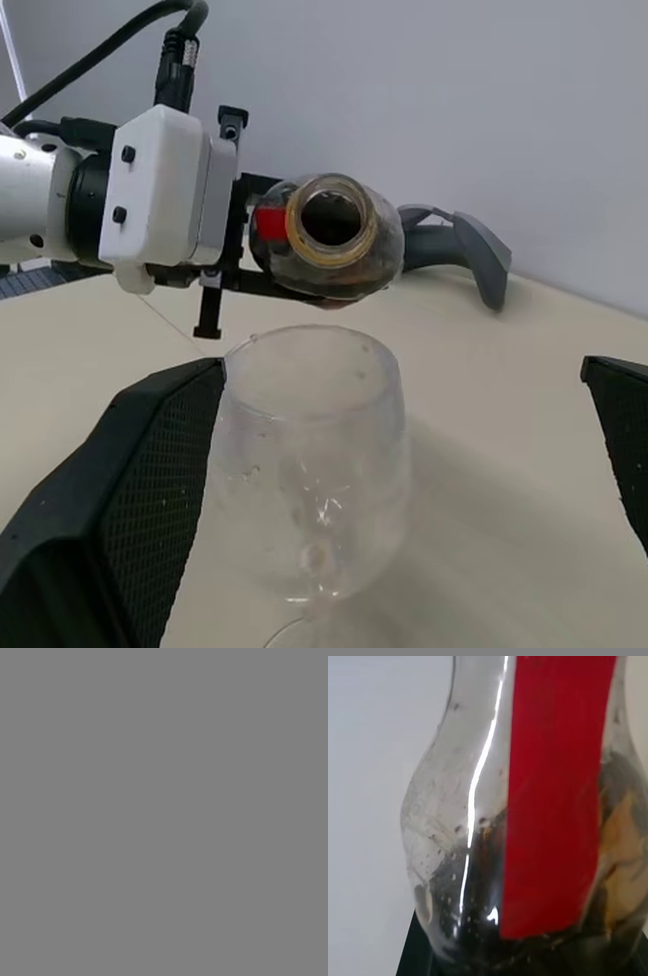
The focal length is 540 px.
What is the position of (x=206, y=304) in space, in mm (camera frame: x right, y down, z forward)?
(-51, -8, 229)

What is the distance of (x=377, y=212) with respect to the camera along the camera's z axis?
18.0cm

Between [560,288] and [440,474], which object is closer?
[440,474]

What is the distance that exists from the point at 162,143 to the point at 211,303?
7.3cm

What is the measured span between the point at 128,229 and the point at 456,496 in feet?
0.851

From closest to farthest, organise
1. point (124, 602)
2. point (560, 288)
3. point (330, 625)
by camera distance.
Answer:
1. point (124, 602)
2. point (330, 625)
3. point (560, 288)

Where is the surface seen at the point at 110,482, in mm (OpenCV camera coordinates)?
(-25, 18, 62)

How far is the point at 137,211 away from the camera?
184 mm

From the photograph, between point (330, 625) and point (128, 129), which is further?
point (330, 625)

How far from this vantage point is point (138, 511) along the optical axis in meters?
0.065

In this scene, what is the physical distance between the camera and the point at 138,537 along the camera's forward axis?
0.214ft

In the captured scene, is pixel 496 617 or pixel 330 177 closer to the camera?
pixel 330 177

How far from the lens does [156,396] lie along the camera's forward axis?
0.247 feet

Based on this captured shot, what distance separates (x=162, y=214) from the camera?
0.595 ft

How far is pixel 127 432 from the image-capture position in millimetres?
69

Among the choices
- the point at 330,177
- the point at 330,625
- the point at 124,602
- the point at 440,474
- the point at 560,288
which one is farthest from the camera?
the point at 560,288

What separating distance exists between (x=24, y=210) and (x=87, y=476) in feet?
0.583

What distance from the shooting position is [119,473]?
0.206 feet

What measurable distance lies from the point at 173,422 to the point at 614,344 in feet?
1.745

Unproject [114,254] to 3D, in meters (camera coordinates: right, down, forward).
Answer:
(-0.076, -0.025, 0.196)

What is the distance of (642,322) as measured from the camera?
0.545m

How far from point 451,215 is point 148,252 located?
18.38 inches

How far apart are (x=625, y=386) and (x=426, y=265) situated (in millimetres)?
575
